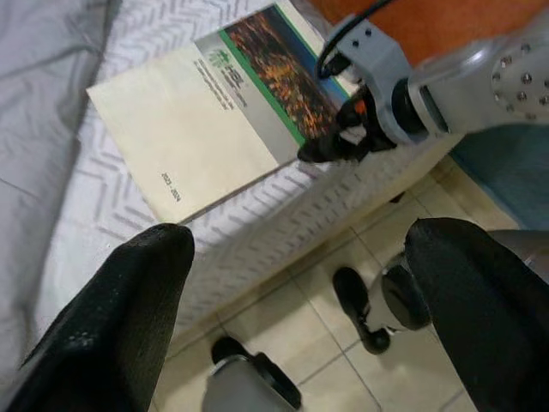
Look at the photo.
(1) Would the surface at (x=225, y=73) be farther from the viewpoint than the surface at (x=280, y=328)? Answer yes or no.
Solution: No.
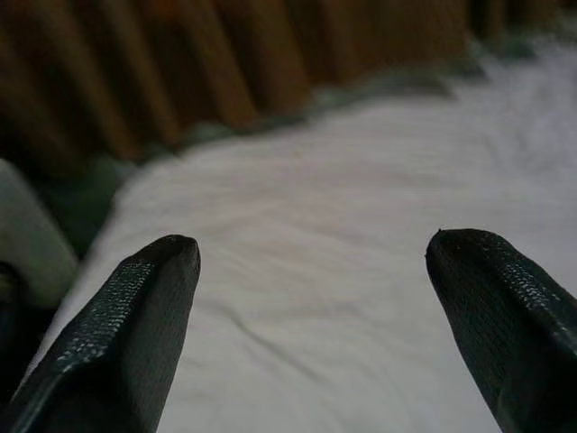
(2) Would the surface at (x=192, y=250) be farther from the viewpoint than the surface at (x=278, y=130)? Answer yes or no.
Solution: No.
